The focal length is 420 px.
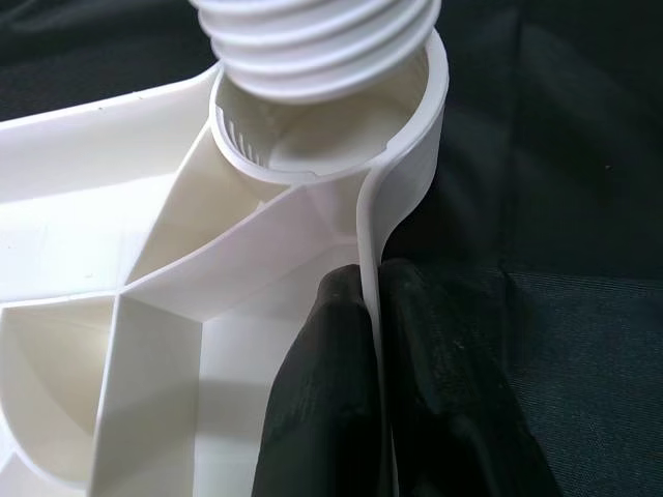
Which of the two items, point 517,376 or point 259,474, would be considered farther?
point 517,376

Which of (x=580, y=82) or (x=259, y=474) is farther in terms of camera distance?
(x=580, y=82)

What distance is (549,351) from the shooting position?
0.359ft

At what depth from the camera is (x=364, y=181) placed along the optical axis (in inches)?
3.90

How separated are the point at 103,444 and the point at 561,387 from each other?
114 mm

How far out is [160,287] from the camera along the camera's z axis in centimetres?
11.3

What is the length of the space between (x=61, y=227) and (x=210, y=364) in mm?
99

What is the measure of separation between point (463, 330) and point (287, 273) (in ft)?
0.24

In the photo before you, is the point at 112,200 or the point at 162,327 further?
the point at 112,200

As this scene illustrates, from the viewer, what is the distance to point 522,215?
0.12 metres

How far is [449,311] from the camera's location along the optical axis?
0.07 meters

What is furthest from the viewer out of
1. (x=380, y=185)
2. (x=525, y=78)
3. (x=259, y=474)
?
(x=525, y=78)

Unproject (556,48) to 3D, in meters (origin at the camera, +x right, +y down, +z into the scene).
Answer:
(0.075, -0.067, 0.139)

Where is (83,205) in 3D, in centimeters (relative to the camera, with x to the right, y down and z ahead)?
(-10.7, -1.7, 17.5)

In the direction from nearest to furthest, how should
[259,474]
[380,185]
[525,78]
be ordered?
[259,474] → [380,185] → [525,78]

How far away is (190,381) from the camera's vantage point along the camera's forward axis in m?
0.13

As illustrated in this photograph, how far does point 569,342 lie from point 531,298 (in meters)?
0.01

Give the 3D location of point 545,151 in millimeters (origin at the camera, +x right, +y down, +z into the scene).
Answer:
(65, -29, 127)

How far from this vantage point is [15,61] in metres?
0.21

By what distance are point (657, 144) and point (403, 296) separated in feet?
0.33

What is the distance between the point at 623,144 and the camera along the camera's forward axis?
4.79 inches

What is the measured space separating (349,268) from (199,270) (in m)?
0.05

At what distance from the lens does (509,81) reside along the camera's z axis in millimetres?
138
